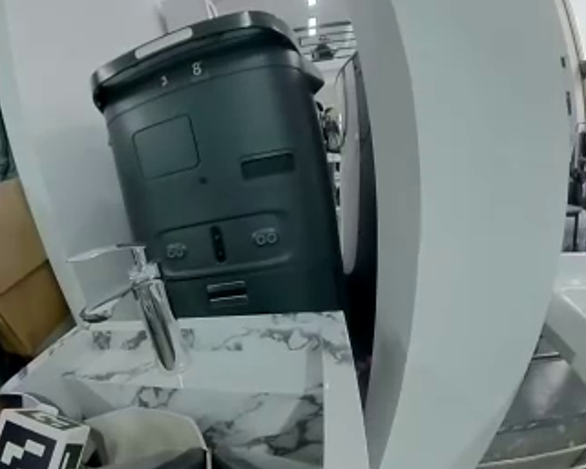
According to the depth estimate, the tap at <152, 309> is 286 mm from the camera.
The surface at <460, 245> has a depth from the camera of 333 mm.
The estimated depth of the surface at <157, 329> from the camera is 293 mm.
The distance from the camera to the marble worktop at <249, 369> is 308 mm.
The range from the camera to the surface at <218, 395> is 272 mm.
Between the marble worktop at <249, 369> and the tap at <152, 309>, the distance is 141 mm.
